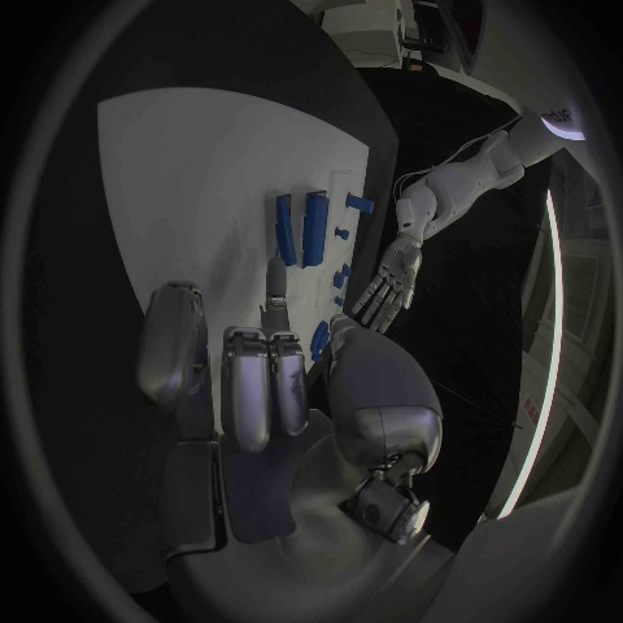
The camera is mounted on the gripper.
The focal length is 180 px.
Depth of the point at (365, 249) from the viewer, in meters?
About 0.500 meters
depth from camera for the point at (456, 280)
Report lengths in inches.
About 28.0 inches
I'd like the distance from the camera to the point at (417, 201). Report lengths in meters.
About 0.332 meters
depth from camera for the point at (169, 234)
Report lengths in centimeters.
About 8.2 centimeters
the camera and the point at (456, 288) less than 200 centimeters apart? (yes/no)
Yes
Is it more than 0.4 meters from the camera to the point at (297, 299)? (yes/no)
No
